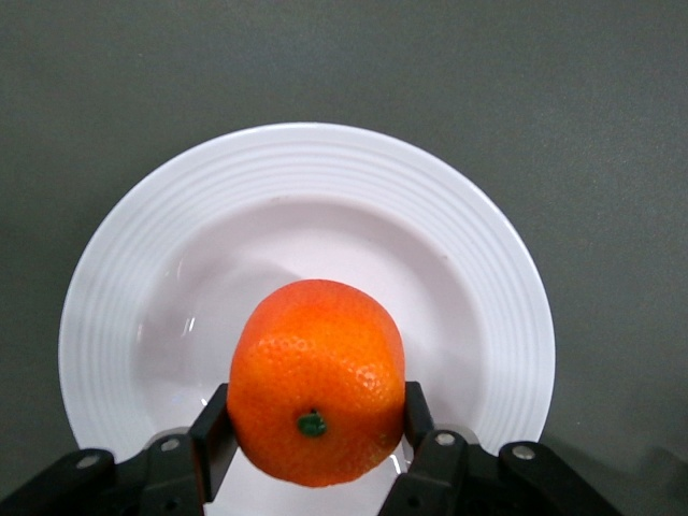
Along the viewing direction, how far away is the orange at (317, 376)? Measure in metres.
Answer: 0.120 m.
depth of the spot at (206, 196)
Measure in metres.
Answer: 0.183 m.
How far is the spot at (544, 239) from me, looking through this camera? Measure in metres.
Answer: 0.206 m.
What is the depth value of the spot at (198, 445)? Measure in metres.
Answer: 0.119 m.
